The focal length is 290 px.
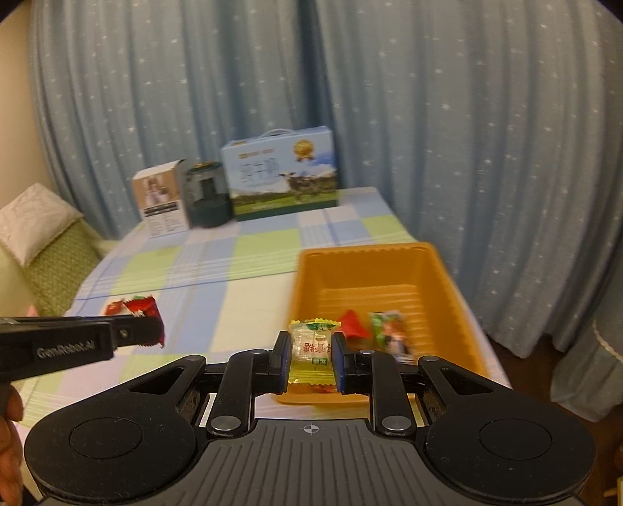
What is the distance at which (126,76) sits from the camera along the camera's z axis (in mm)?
829

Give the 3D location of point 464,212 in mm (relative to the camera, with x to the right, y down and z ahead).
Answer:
(517, -189, 869)

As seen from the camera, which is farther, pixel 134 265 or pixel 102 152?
pixel 102 152

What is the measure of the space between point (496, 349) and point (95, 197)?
2.198 metres

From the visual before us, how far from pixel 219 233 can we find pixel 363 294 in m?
0.426

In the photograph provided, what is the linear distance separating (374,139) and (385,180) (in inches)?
5.48

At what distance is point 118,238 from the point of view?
135.5 centimetres

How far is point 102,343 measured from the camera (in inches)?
4.15

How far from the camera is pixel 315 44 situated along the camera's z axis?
2.331ft

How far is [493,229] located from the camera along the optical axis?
949 millimetres

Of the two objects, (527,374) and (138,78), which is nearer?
(138,78)

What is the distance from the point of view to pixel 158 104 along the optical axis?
898mm

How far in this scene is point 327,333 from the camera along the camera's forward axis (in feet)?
0.472

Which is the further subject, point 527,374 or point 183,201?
point 527,374

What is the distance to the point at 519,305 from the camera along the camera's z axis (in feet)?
3.268

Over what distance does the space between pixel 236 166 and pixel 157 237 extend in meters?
0.313

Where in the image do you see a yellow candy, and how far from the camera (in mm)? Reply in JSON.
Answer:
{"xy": [312, 350], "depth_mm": 135}

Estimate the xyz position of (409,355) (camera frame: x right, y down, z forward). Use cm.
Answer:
(11.4, 9.9, 31.1)
